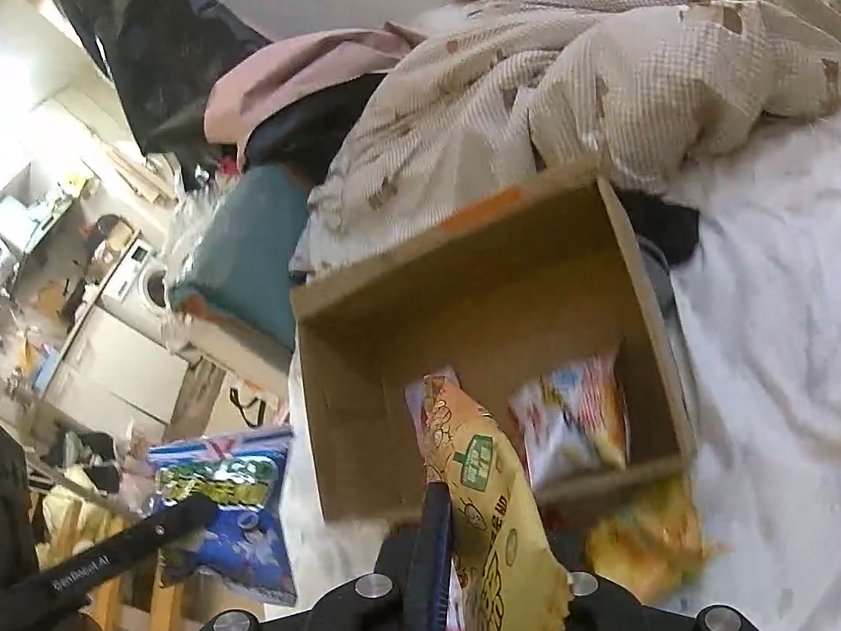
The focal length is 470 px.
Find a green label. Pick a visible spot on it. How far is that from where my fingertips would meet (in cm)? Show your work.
Where the fingertips would meet: pixel (479, 506), depth ~ 12.9 cm
Green label: pixel (476, 463), depth ~ 10.6 cm
Forward = object depth - fingertip depth = 10.6 - 12.9 = -2.3 cm
Right of the fingertips ~ -0.1 cm
Down from the fingertips ~ -1.7 cm
Straight-line distance = sqrt(forward**2 + right**2 + down**2) = sqrt((-2.3)**2 + (-0.1)**2 + (-1.7)**2) = 2.9 cm
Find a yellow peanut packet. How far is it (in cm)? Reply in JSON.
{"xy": [509, 573], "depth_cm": 8.2}
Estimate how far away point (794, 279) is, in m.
0.301
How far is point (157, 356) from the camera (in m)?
2.417
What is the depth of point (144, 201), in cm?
243.8
